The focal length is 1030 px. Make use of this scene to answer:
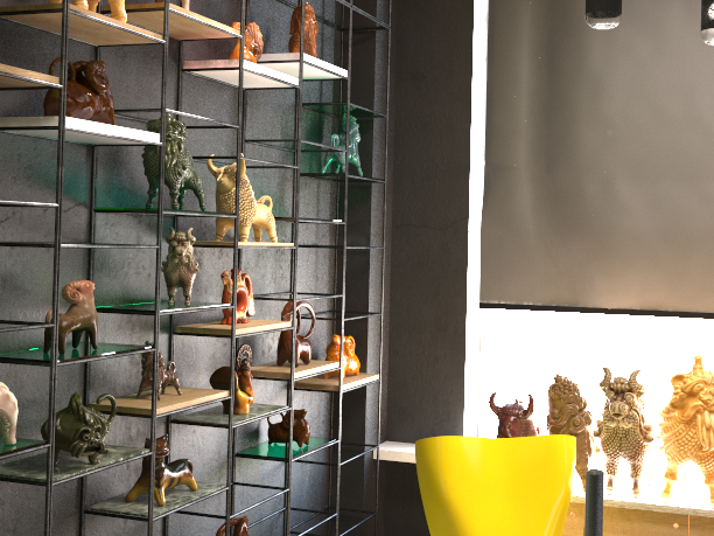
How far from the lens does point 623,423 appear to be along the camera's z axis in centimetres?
448

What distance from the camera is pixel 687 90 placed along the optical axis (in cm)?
498

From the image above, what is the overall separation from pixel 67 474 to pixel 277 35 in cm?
236

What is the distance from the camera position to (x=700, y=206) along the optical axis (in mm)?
4965

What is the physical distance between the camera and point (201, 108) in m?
4.15

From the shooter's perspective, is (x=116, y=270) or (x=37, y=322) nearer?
(x=37, y=322)

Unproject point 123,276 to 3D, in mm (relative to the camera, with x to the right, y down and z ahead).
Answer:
(-823, 26, 3730)

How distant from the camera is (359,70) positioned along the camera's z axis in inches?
211

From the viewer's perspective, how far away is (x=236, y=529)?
4.23 m

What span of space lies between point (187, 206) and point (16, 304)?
984mm

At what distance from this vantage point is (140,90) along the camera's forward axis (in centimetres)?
377

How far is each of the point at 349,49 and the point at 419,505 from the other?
2440mm

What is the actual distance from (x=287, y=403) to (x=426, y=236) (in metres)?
1.22

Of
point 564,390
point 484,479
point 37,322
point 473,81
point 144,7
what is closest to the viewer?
point 37,322

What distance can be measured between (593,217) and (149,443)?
2.57m

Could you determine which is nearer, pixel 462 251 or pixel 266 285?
pixel 266 285

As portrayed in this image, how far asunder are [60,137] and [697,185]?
3.21 meters

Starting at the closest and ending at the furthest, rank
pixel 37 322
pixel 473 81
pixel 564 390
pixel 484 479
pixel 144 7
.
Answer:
pixel 37 322
pixel 144 7
pixel 484 479
pixel 564 390
pixel 473 81

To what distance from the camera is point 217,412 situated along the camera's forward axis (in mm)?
4195

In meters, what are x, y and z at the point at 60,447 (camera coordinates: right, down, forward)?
(-0.87, 0.53, 3.14)

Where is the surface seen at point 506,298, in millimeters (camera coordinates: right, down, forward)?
(784, 159, 5367)

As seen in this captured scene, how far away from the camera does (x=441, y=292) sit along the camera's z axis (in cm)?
550

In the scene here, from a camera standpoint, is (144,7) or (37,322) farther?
(144,7)
